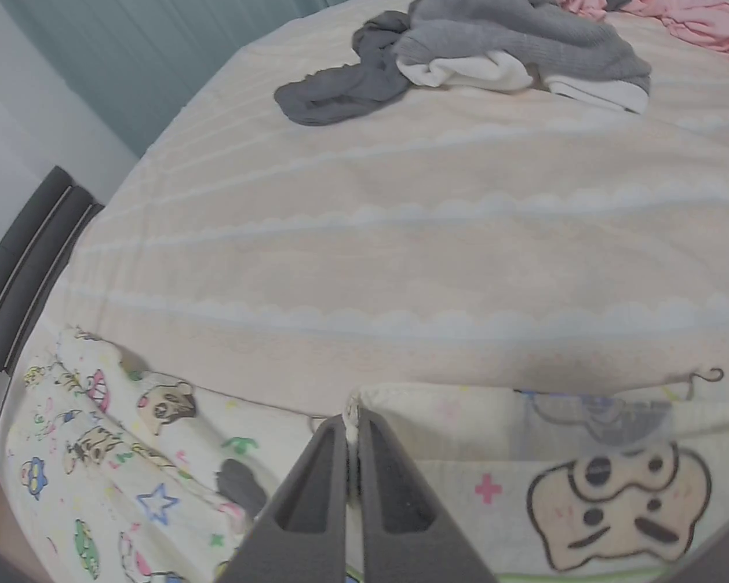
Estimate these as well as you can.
### Work out whether the surface at [619, 237] or the surface at [564, 36] is the more distant one. Answer in JSON.
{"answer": "surface at [564, 36]"}

### What's the distance from my viewpoint to the surface at [149, 424] in m? Answer in JSON.
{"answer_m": 0.153}

### How far do you reckon the surface at [128, 418] is from the surface at [152, 486] in m? Answer in JSON.
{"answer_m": 0.071}

### Range to the surface at [157, 244] in m? Answer in JSON.
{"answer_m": 0.299}

